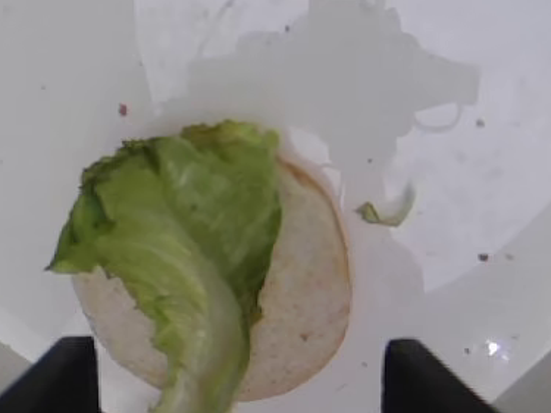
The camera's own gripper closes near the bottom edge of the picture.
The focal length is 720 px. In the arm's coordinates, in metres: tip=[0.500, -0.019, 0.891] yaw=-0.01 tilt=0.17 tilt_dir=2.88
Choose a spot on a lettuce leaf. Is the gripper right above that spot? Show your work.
Lettuce leaf: at (177, 212)
Where the gripper would land: (293, 195)
Gap right in the image ~ -0.029 m
Gap up in the image ~ 0.005 m, after correcting for the viewing angle (in raw pixels, the point is below the landing spot)
Image right, in the arm's axes = (cos(yaw), sin(yaw)) = (cos(-0.01), sin(-0.01)) = (1.000, -0.010)
Image up, in the arm's axes = (-sin(yaw), cos(yaw)) = (0.010, 1.000)
Move = gap right * image right + gap up * image up = -0.029 * (1.000, -0.010) + 0.005 * (0.010, 1.000) = (-0.029, 0.005) m
Target = tip + move = (0.500, -0.019) + (-0.029, 0.005) = (0.471, -0.014) m
Distance to move = sqrt((-0.029)**2 + 0.005**2) = 0.029 m
Lined up (within 0.02 m)? 0.029 >= 0.02, so no
